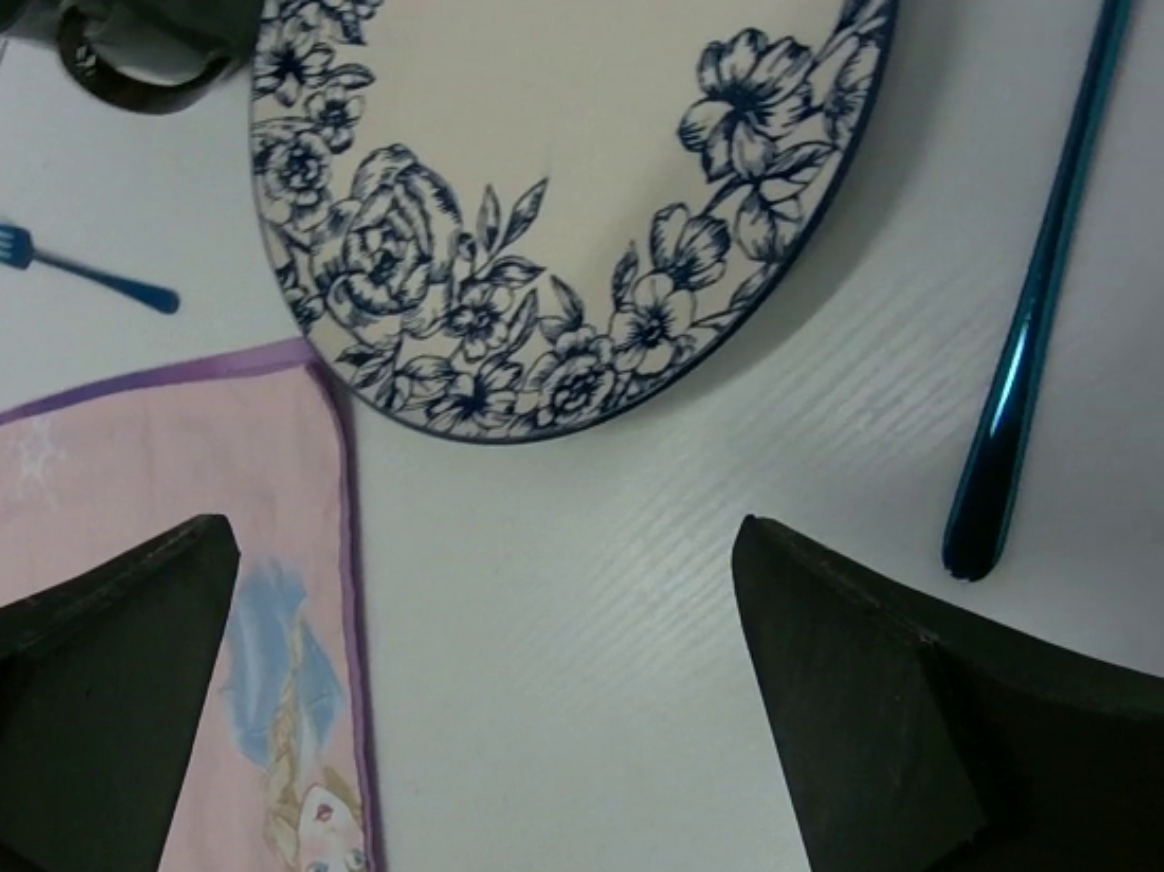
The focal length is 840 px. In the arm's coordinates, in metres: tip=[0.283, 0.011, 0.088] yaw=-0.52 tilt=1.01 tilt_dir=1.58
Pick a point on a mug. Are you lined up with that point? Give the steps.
Mug: at (108, 1)
Where the gripper would land if lowered vertically: (700, 485)
Error right in the image ≈ -0.182 m
Error up in the image ≈ 0.159 m
Image right, in the arm's axes = (cos(yaw), sin(yaw)) = (cos(-0.52), sin(-0.52)) = (0.868, -0.497)
Image up, in the arm's axes = (-sin(yaw), cos(yaw)) = (0.497, 0.868)
Move = error right × image right + error up × image up = -0.182 × (0.868, -0.497) + 0.159 × (0.497, 0.868) = (-0.079, 0.228) m
Target = tip + move = (0.283, 0.011) + (-0.079, 0.228) = (0.204, 0.239) m
Distance to move = √((-0.079)² + 0.228²) = 0.241 m
Lined up (within 0.02 m)? 0.241 ≥ 0.02, so no
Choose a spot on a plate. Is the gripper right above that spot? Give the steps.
Plate: at (593, 149)
Where the gripper would land if lowered vertically: (700, 485)
Error right in the image ≈ -0.030 m
Error up in the image ≈ 0.092 m
Image right, in the arm's axes = (cos(yaw), sin(yaw)) = (cos(-0.52), sin(-0.52)) = (0.868, -0.497)
Image up, in the arm's axes = (-sin(yaw), cos(yaw)) = (0.497, 0.868)
Move = error right × image right + error up × image up = -0.030 × (0.868, -0.497) + 0.092 × (0.497, 0.868) = (0.020, 0.095) m
Target = tip + move = (0.283, 0.011) + (0.020, 0.095) = (0.303, 0.106) m
Distance to move = √(0.020² + 0.095²) = 0.097 m
Lined up (within 0.02 m)? 0.097 ≥ 0.02, so no
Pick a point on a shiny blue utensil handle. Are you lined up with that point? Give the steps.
Shiny blue utensil handle: at (1038, 274)
Where the gripper would land if lowered vertically: (700, 485)
Error right in the image ≈ 0.075 m
Error up in the image ≈ 0.049 m
Image right, in the arm's axes = (cos(yaw), sin(yaw)) = (cos(-0.52), sin(-0.52)) = (0.868, -0.497)
Image up, in the arm's axes = (-sin(yaw), cos(yaw)) = (0.497, 0.868)
Move = error right × image right + error up × image up = 0.075 × (0.868, -0.497) + 0.049 × (0.497, 0.868) = (0.089, 0.005) m
Target = tip + move = (0.283, 0.011) + (0.089, 0.005) = (0.372, 0.016) m
Distance to move = √(0.089² + 0.005²) = 0.089 m
Lined up (within 0.02 m)? 0.089 ≥ 0.02, so no
